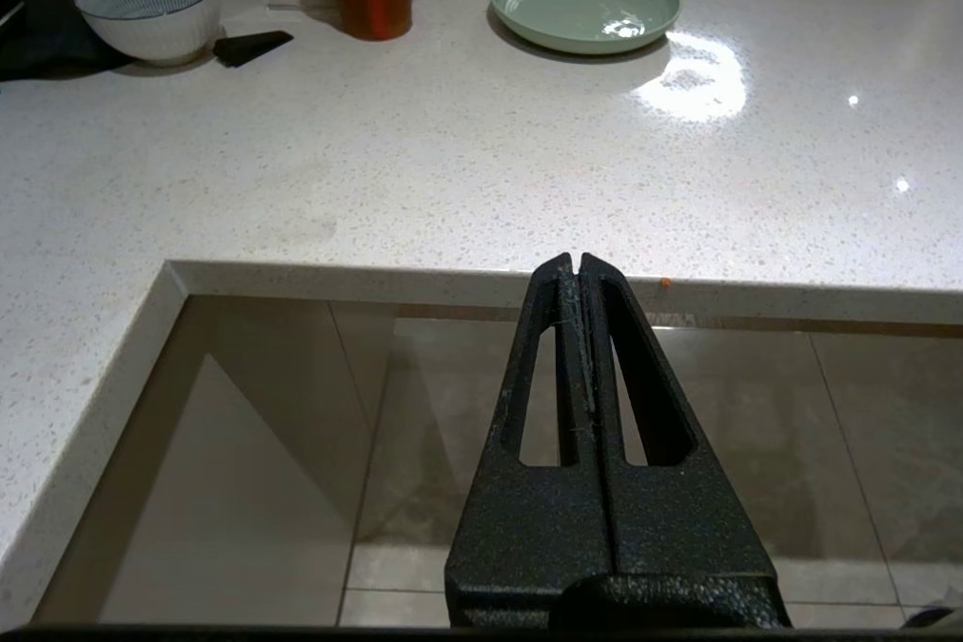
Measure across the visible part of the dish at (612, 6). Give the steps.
True span: about 19.7 cm
Opposite edges: (492, 6), (679, 6)
Apparent span = 679 - 492 = 187 px
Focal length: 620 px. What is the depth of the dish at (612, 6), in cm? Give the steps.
Distance = focal length * true span / apparent span = 620 * 19.7 / 187 = 65.3 cm
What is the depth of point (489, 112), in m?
0.547
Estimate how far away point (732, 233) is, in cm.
46.0
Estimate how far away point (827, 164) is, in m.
0.521
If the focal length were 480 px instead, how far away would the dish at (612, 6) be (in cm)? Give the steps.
Distance = focal length * true span / apparent span = 480 * 19.7 / 187 = 50.6 cm
